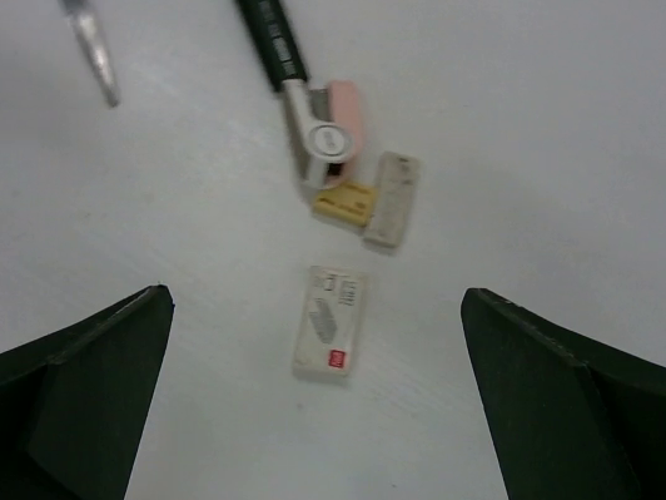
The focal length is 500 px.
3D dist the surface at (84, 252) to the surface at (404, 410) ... 19.3 centimetres
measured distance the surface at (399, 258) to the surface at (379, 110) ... 9.2 centimetres
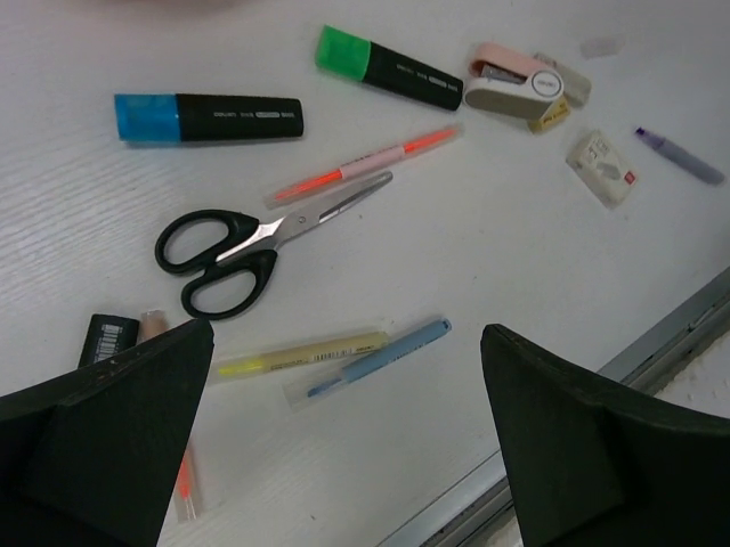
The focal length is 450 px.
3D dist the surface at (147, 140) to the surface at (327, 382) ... 17.6 centimetres
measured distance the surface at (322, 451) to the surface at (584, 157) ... 28.8 centimetres
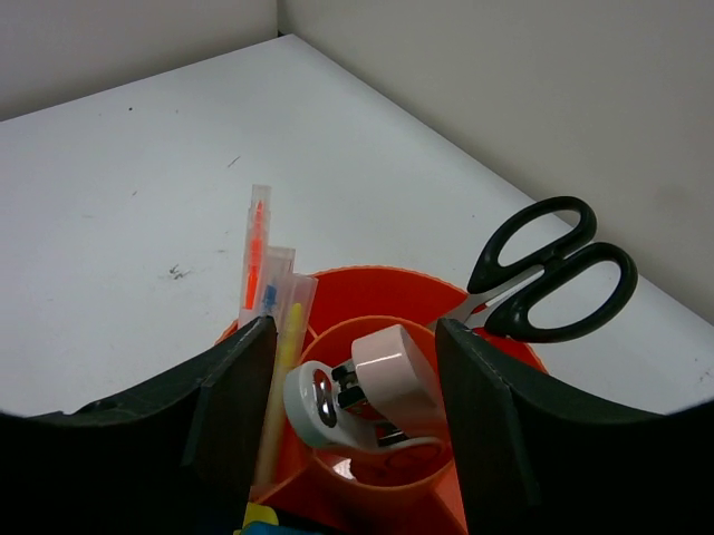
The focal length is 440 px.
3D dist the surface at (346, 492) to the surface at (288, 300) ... 7.7 centimetres
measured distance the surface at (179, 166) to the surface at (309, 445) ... 33.8 centimetres
